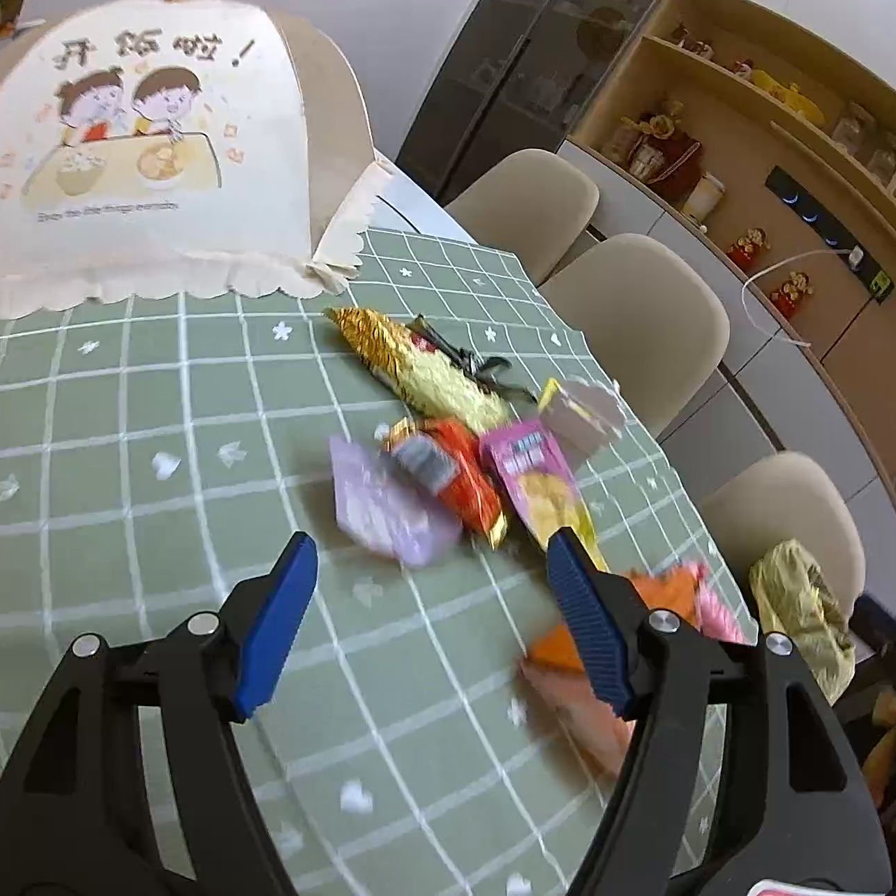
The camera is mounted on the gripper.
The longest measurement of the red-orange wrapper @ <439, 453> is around 77 millimetres.
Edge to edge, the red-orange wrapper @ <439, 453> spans 37 millimetres.
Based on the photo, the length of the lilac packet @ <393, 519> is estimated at 79 millimetres.
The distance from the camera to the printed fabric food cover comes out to 212 millimetres.
